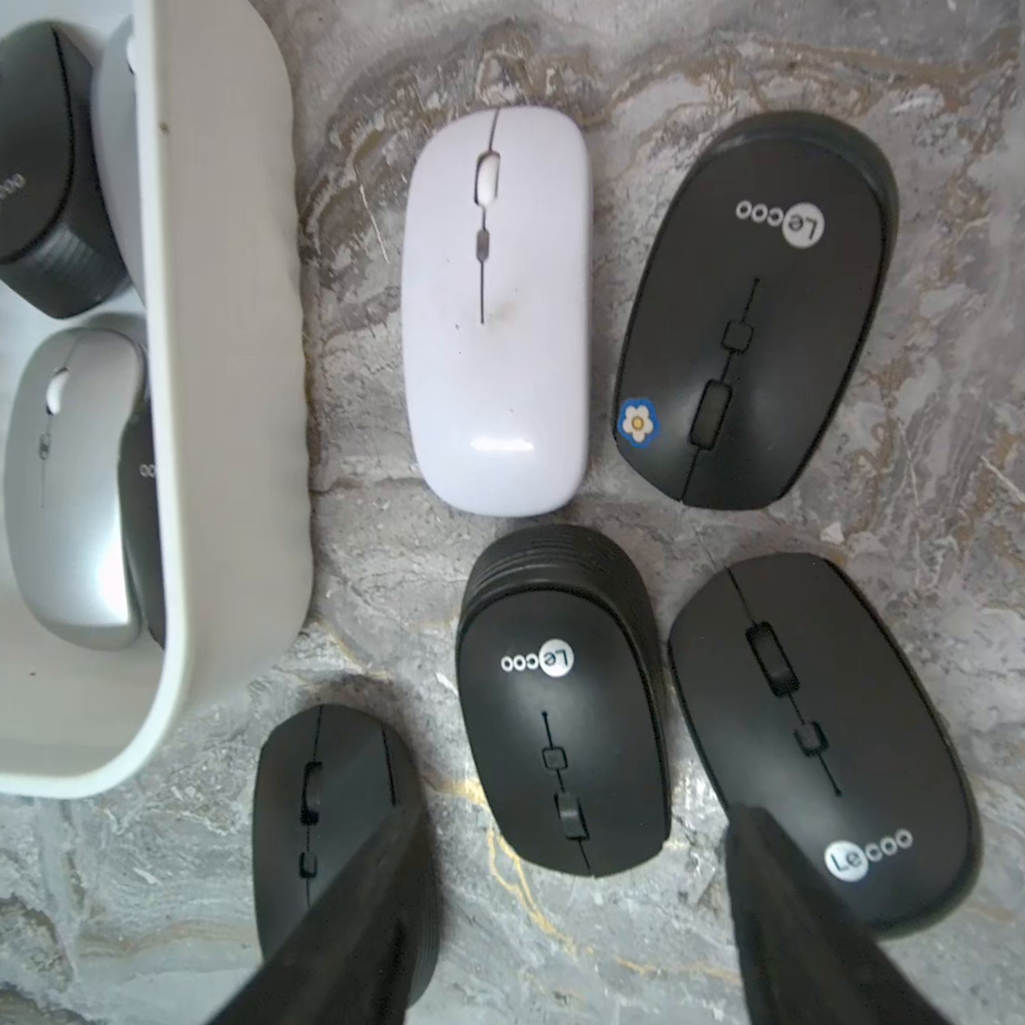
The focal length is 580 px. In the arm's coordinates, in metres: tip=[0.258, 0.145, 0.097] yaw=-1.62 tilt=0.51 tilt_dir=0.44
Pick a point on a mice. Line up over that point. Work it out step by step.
Mice: pixel (772, 249)
Spot straight below the gripper: (644, 706)
Offset right in the picture ≈ 0.031 m
Offset up in the picture ≈ 0.108 m
Picture right, in the arm's axes = (cos(yaw), sin(yaw)) = (cos(-1.62), sin(-1.62)) = (-0.049, -0.999)
Picture up, in the arm's axes = (-sin(yaw), cos(yaw)) = (0.999, -0.049)
Move = offset right * picture right + offset up * picture up = 0.031 * (-0.049, -0.999) + 0.108 * (0.999, -0.049) = (0.106, -0.036) m
Target = tip + move = (0.258, 0.145) + (0.106, -0.036) = (0.364, 0.109) m
Distance to move = sqrt(0.106^2 + (-0.036)^2) = 0.112 m
Lined up before moving (within 0.02 m)? 0.112 >= 0.02, so no
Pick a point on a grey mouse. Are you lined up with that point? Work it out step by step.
Grey mouse: pixel (83, 522)
Spot straight below the gripper: (644, 706)
Offset right in the picture ≈ -0.198 m
Offset up in the picture ≈ 0.043 m
Picture right, in the arm's axes = (cos(yaw), sin(yaw)) = (cos(-1.62), sin(-1.62)) = (-0.049, -0.999)
Picture up, in the arm's axes = (-sin(yaw), cos(yaw)) = (0.999, -0.049)
Move = offset right * picture right + offset up * picture up = -0.198 * (-0.049, -0.999) + 0.043 * (0.999, -0.049) = (0.053, 0.196) m
Target = tip + move = (0.258, 0.145) + (0.053, 0.196) = (0.311, 0.341) m
Distance to move = sqrt(0.053^2 + 0.196^2) = 0.203 m
Lined up (within 0.02 m)? 0.203 >= 0.02, so no
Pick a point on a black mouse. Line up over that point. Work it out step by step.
Black mouse: pixel (817, 734)
Spot straight below the gripper: (644, 706)
Offset right in the picture ≈ 0.043 m
Offset up in the picture ≈ -0.003 m
Picture right, in the arm's axes = (cos(yaw), sin(yaw)) = (cos(-1.62), sin(-1.62)) = (-0.049, -0.999)
Picture up, in the arm's axes = (-sin(yaw), cos(yaw)) = (0.999, -0.049)
Move = offset right * picture right + offset up * picture up = 0.043 * (-0.049, -0.999) + (-0.003) * (0.999, -0.049) = (-0.005, -0.043) m
Target = tip + move = (0.258, 0.145) + (-0.005, -0.043) = (0.253, 0.102) m
Distance to move = sqrt((-0.005)^2 + (-0.043)^2) = 0.043 m
Lined up before moving (within 0.02 m)? 0.043 >= 0.02, so no
